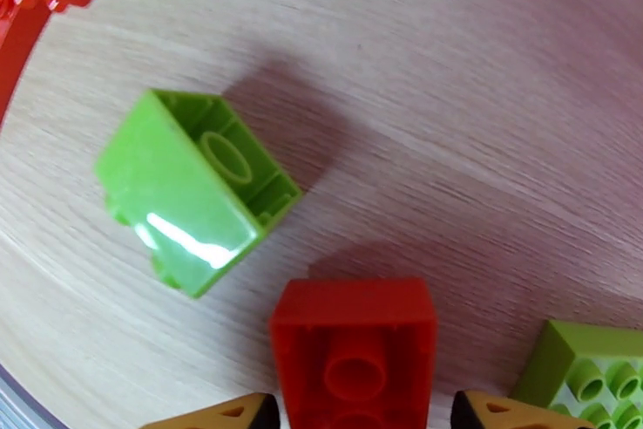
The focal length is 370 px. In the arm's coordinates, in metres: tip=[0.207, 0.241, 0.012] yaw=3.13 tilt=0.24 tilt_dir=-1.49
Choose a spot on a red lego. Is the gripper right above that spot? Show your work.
Red lego: pixel (354, 343)
Where the gripper would land: (368, 410)
Error right in the picture ≈ -0.002 m
Error up in the picture ≈ 0.033 m
Picture right, in the arm's axes = (cos(yaw), sin(yaw)) = (cos(3.13), sin(3.13)) = (-1.000, 0.012)
Picture up, in the arm's axes = (-sin(yaw), cos(yaw)) = (-0.012, -1.000)
Move = error right * picture right + error up * picture up = -0.002 * (-1.000, 0.012) + 0.033 * (-0.012, -1.000) = (0.002, -0.033) m
Target = tip + move = (0.207, 0.241) + (0.002, -0.033) = (0.209, 0.208) m
Distance to move = sqrt(0.002^2 + (-0.033)^2) = 0.033 m
Lined up (within 0.02 m)? 0.033 >= 0.02, so no
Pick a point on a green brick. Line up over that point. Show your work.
Green brick: pixel (185, 173)
Where the gripper would land: (368, 410)
Error right in the picture ≈ -0.028 m
Error up in the picture ≈ 0.065 m
Picture right, in the arm's axes = (cos(yaw), sin(yaw)) = (cos(3.13), sin(3.13)) = (-1.000, 0.012)
Picture up, in the arm's axes = (-sin(yaw), cos(yaw)) = (-0.012, -1.000)
Move = error right * picture right + error up * picture up = -0.028 * (-1.000, 0.012) + 0.065 * (-0.012, -1.000) = (0.027, -0.065) m
Target = tip + move = (0.207, 0.241) + (0.027, -0.065) = (0.234, 0.176) m
Distance to move = sqrt(0.027^2 + (-0.065)^2) = 0.070 m
Already lined up (within 0.02 m)? 0.070 >= 0.02, so no
